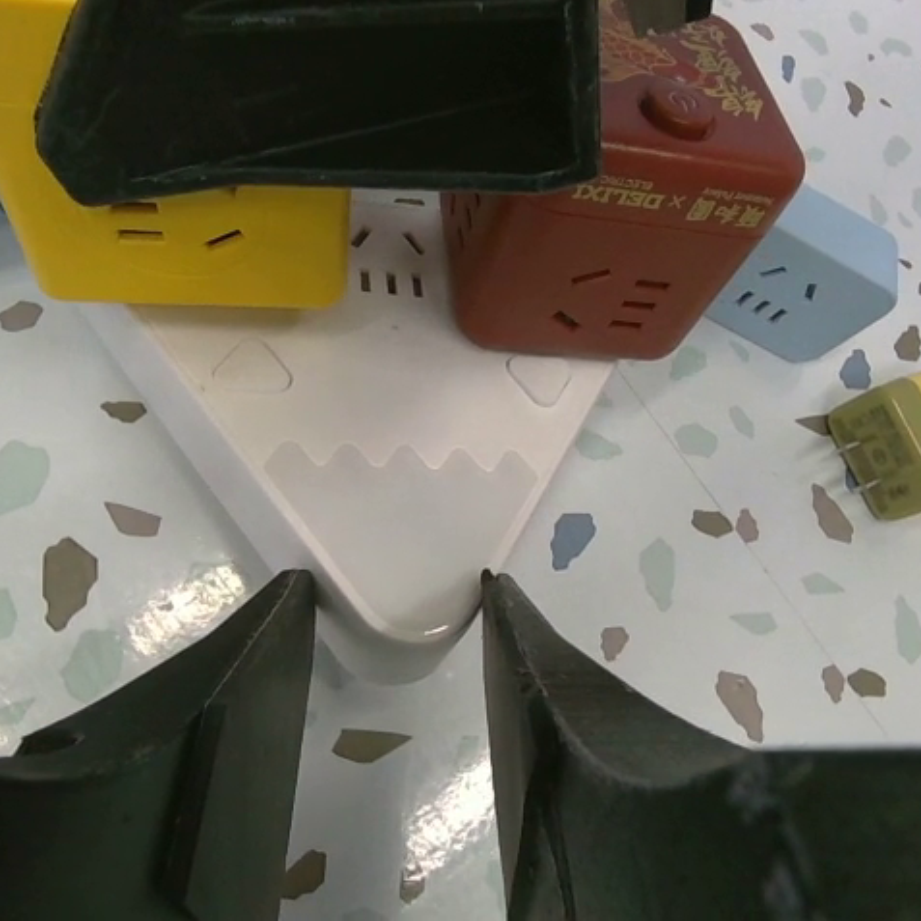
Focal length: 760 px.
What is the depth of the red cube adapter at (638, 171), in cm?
15.7
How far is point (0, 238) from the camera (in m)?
0.192
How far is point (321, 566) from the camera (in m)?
0.141
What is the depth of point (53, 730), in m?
0.076
